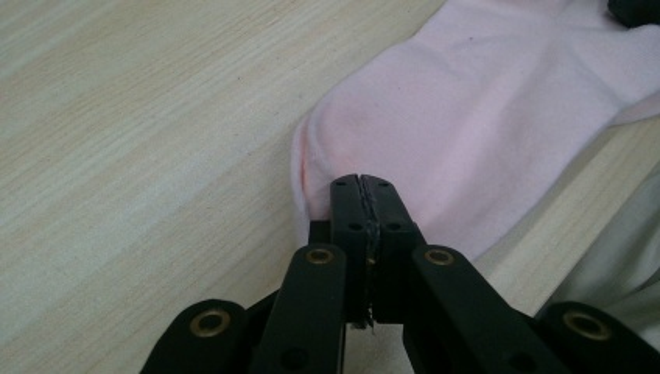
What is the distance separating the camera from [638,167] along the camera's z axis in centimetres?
12.9

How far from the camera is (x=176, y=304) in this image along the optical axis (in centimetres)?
10.5

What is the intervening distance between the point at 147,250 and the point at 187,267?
14 mm

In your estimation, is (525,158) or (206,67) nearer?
(525,158)

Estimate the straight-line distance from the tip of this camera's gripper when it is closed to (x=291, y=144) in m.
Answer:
0.03

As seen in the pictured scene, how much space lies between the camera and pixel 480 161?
104 mm

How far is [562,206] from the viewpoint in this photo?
0.12 meters

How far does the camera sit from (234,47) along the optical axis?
132 mm

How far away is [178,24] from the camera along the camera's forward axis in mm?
133

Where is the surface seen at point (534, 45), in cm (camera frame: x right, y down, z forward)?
(7.5, -5.2, 12.3)

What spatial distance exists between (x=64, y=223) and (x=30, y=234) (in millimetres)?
10

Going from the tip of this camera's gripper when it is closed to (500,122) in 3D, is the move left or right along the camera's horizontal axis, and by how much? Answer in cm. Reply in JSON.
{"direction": "right", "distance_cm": 4.6}

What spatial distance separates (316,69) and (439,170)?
6.3cm

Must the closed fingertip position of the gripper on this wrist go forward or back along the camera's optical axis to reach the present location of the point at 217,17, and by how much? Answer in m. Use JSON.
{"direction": "forward", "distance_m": 0.022}

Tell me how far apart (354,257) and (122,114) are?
101 mm

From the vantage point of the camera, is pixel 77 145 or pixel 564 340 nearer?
pixel 564 340

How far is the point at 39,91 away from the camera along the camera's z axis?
12.2 centimetres

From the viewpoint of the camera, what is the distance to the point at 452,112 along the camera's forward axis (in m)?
0.11

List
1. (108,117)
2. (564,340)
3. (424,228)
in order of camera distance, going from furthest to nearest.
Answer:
1. (108,117)
2. (424,228)
3. (564,340)

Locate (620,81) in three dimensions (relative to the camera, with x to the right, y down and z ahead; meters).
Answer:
(0.101, -0.037, 0.117)

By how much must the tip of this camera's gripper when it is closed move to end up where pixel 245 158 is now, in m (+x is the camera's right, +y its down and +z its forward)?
(-0.040, -0.018, 0.006)

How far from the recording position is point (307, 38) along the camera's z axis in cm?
13.6

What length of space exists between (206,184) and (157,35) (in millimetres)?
66

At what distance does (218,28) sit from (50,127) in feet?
0.23

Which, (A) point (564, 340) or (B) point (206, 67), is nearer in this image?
(A) point (564, 340)

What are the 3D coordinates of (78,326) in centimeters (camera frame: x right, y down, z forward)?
(-7.6, 4.2, 10.1)

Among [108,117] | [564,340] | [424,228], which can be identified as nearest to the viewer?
[564,340]
